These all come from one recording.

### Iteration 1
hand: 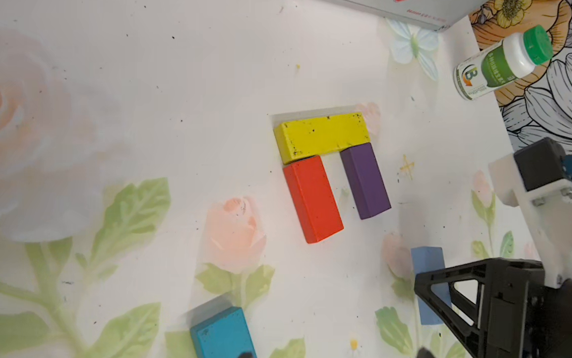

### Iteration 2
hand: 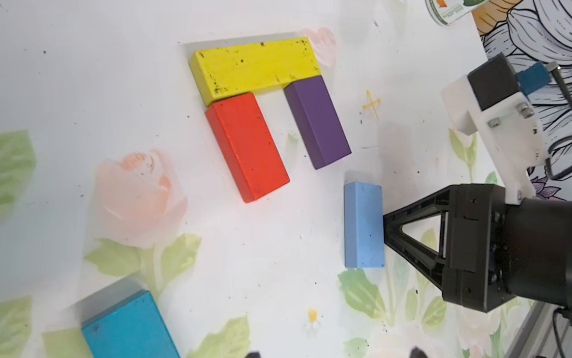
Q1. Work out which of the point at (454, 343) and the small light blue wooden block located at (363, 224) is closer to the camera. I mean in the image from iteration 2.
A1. The small light blue wooden block located at (363, 224).

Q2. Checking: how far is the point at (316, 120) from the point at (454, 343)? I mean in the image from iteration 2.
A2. 23.4 cm.

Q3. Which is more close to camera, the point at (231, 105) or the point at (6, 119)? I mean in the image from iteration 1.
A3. The point at (6, 119).

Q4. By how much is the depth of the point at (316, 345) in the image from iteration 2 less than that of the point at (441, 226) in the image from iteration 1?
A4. 12.2 cm.

